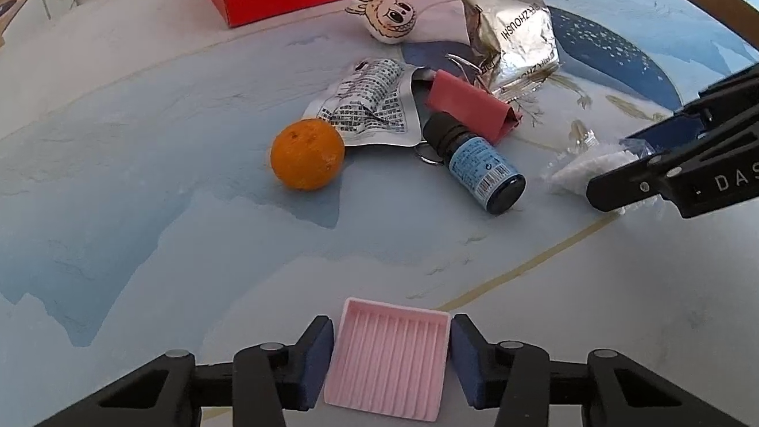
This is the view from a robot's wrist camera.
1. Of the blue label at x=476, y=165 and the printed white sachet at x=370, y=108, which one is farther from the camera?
the printed white sachet
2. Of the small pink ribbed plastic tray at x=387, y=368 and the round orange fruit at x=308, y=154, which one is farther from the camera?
the round orange fruit
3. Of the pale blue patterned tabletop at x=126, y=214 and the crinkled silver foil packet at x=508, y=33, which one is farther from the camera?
the crinkled silver foil packet
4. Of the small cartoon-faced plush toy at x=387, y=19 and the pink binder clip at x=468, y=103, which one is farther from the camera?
the small cartoon-faced plush toy
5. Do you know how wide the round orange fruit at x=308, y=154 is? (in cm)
3.6 cm
